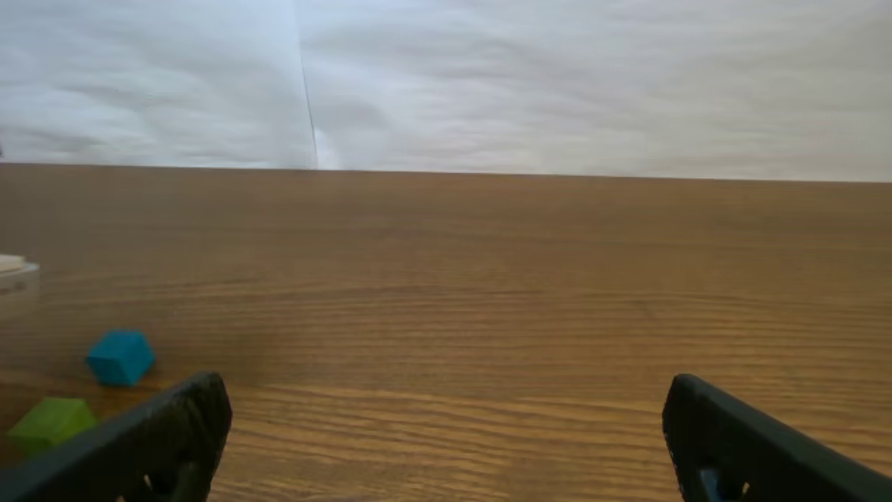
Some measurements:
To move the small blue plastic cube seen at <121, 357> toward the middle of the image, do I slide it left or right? right
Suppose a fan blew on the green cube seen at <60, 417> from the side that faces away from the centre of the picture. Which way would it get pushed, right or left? right
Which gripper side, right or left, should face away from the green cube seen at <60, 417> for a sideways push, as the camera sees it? right
